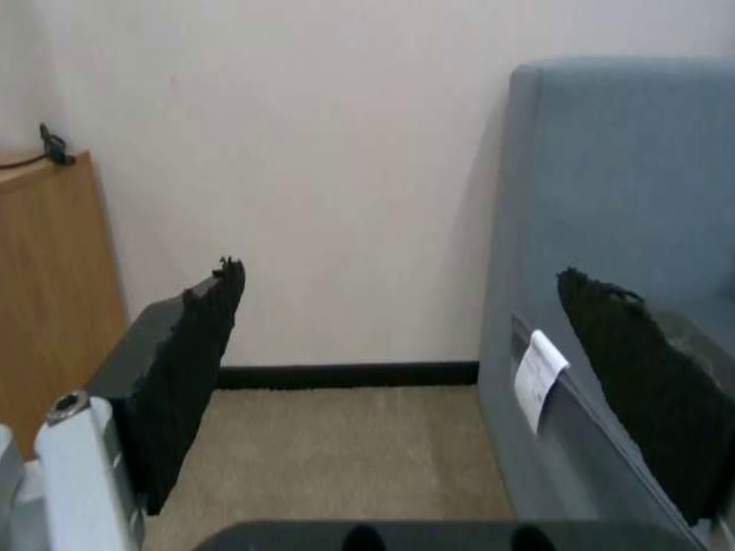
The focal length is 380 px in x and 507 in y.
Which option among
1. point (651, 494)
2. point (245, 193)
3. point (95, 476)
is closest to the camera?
point (95, 476)

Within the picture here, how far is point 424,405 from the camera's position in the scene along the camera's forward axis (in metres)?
0.931

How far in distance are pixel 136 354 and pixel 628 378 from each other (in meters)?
0.118

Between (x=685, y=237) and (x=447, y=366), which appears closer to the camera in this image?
(x=685, y=237)

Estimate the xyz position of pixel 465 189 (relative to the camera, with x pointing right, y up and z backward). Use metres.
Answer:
(0.214, 0.142, -0.825)

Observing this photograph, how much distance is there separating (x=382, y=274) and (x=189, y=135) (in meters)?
0.464

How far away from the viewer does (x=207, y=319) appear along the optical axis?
101 millimetres

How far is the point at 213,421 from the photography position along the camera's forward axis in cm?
87.4

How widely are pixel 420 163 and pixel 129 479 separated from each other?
77.7 centimetres

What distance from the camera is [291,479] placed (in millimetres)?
762

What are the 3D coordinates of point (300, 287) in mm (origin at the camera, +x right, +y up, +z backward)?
(-156, -20, -881)

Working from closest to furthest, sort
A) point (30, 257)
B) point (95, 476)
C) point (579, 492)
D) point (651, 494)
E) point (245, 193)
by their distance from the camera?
point (95, 476), point (651, 494), point (579, 492), point (30, 257), point (245, 193)

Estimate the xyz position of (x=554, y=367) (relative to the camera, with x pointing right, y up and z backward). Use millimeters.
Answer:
(248, -91, -499)

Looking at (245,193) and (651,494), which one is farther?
(245,193)

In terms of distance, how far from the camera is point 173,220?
0.817 meters

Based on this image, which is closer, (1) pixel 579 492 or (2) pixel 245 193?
(1) pixel 579 492

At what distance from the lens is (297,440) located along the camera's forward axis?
83.7cm

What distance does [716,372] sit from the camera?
78mm

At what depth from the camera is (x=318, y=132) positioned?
0.775 m

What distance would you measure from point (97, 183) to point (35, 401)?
33.4cm

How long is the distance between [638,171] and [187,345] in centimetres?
75.4

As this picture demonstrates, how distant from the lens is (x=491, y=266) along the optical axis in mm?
852

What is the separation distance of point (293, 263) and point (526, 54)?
583mm
